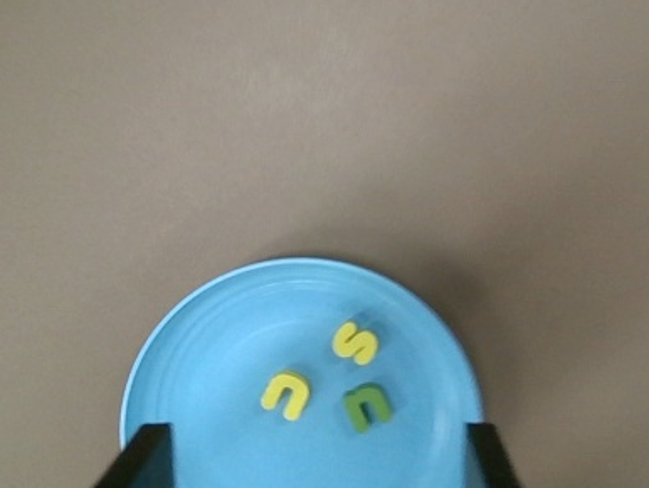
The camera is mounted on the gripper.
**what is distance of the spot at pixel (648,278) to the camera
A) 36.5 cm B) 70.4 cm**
A

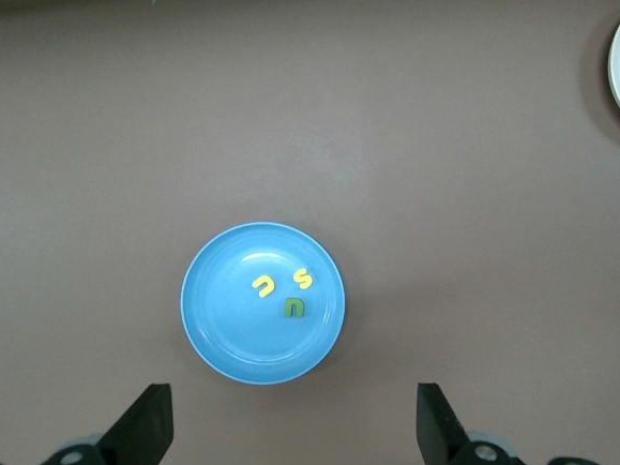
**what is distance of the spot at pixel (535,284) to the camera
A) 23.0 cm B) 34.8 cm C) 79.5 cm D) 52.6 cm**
D

